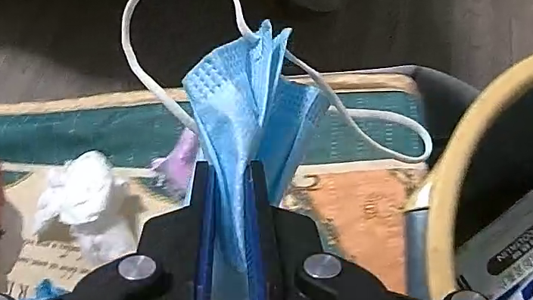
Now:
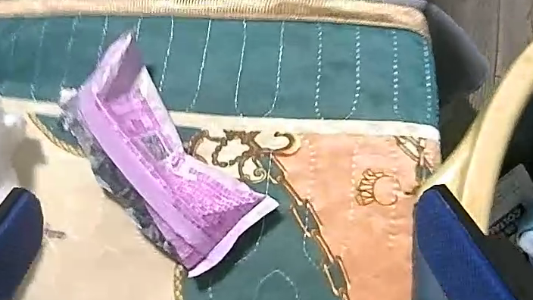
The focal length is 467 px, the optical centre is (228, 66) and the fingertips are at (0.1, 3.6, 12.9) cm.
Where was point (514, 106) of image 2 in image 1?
[469, 140]
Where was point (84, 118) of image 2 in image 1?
[172, 176]
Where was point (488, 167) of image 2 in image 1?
[449, 185]
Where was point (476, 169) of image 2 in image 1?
[440, 187]
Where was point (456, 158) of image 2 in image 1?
[428, 181]
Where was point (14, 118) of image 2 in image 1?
[121, 180]
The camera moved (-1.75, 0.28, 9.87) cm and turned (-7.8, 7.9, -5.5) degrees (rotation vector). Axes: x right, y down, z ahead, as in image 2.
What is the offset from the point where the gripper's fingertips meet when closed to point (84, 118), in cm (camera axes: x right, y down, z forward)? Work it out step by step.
Same point in image 1: (172, 176)
Lens distortion: too large to triangulate
Depth by eye: about 20.7 cm
Right of the camera: about -6.6 cm
Down from the camera: about 2.4 cm
From the fingertips = (right, down, depth) - fingertips = (-6.6, 2.4, 20.7) - (0.1, 3.6, 12.9) = (-6.7, -1.2, 7.8) cm
Would the fingertips close on that exact spot? no
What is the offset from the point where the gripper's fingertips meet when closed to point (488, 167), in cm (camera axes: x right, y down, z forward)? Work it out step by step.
Same point in image 1: (449, 185)
Lens distortion: large, but it mostly cancels out here
Corrected for the turn = (449, 185) rotated by (7.8, -7.9, 5.5) degrees = (362, 131)
Disparity in x = 362 - 488 = -126 px
Pixels from centre = 362 - 228 = 134 px
Depth = (focal length * move right - pixels from centre * move ahead) / disparity = (467 * (-1.75) - 134 * 9.87) / (-126) = (-817.25 - 1322.58) / (-126) = -2139.83 / (-126) = 17.0 cm
Right of the camera: about 10.9 cm
Down from the camera: about 4.2 cm
From the fingertips = (right, down, depth) - fingertips = (10.9, 4.2, 17.0) - (0.1, 3.6, 12.9) = (10.8, 0.6, 4.1) cm
Would the fingertips close on that exact spot? no
